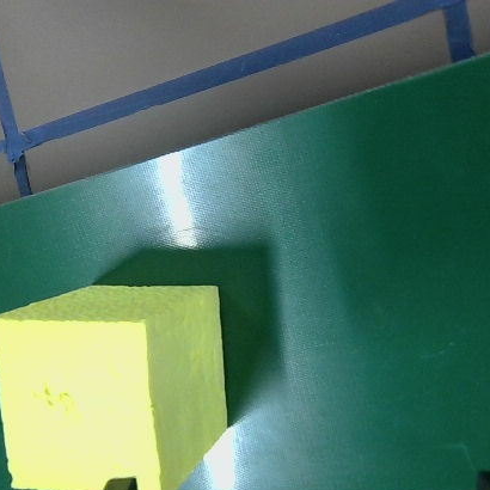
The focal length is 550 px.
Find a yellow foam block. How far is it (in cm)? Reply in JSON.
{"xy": [110, 371], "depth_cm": 17.1}
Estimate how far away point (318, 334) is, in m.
0.211
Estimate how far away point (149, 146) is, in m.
0.293
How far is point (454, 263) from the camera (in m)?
0.193
